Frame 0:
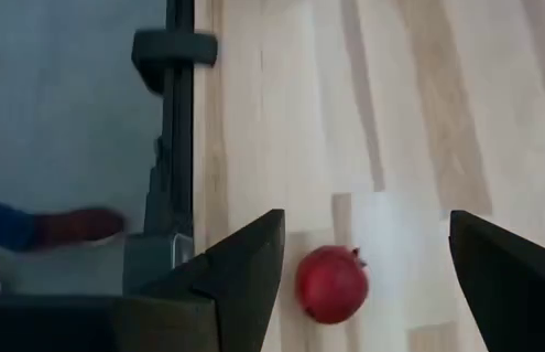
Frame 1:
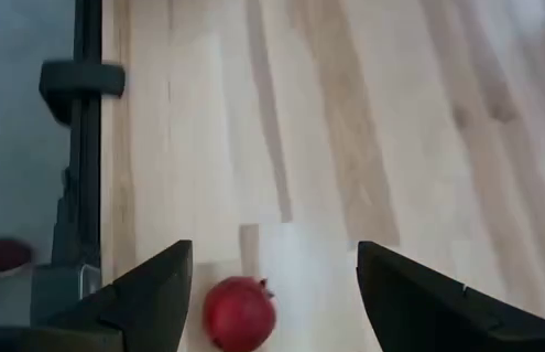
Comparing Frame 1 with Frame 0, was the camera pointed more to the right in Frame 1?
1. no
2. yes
2. yes

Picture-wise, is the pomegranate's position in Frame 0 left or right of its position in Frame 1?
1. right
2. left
1. right

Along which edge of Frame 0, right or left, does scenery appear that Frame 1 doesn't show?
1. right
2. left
2. left

